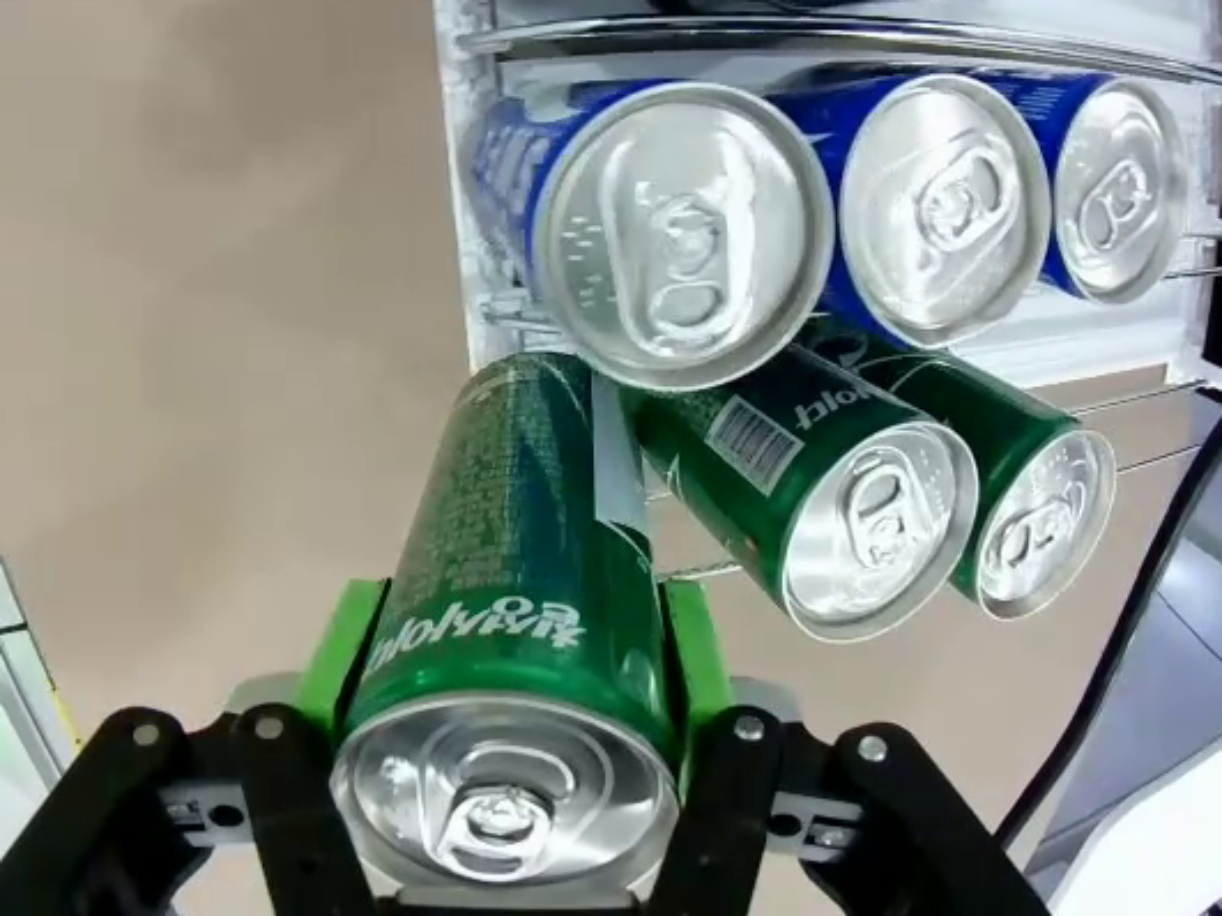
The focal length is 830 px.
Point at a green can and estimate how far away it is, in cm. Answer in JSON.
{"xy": [831, 486], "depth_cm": 15.5}
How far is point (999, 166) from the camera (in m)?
0.134
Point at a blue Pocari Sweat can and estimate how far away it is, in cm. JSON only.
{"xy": [661, 210], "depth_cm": 13.0}
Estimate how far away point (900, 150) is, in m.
0.131
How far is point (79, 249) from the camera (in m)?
0.250
